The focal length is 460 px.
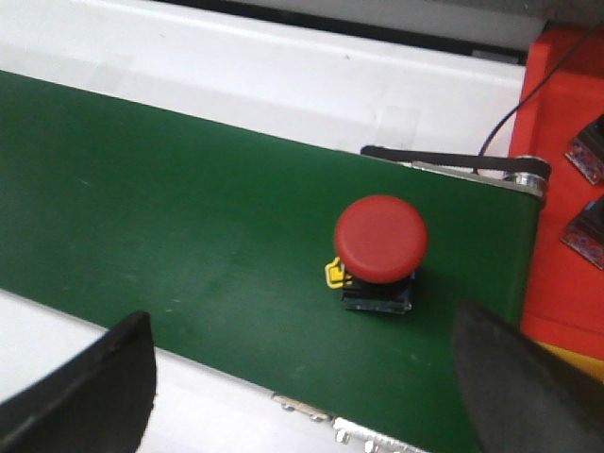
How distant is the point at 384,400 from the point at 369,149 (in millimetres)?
166

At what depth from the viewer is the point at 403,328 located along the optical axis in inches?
9.68

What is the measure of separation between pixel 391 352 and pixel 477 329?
150mm

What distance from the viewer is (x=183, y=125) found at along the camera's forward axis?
12.47 inches

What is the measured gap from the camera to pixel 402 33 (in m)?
0.420

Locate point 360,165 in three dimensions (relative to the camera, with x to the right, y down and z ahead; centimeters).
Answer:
(3.9, -3.1, 28.9)

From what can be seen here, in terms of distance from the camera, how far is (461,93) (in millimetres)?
389

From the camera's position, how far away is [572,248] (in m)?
0.319

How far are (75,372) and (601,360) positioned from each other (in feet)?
0.916

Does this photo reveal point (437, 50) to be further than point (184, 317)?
Yes

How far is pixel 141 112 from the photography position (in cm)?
32.6

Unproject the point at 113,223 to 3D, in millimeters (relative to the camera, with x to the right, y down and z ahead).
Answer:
(-115, 5, 291)

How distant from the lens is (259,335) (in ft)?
0.827

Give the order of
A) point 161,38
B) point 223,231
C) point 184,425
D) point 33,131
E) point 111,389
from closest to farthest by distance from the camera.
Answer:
point 111,389 → point 223,231 → point 184,425 → point 33,131 → point 161,38

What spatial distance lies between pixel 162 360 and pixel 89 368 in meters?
0.255

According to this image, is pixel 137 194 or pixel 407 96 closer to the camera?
pixel 137 194

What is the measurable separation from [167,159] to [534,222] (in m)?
0.228

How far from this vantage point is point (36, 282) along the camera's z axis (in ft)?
0.916

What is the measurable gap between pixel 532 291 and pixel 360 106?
7.69 inches

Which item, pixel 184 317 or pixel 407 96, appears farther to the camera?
pixel 407 96

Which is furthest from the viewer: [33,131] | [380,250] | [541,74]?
[541,74]

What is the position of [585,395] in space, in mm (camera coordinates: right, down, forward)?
(44, 28, 72)

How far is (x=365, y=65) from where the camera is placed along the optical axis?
414mm
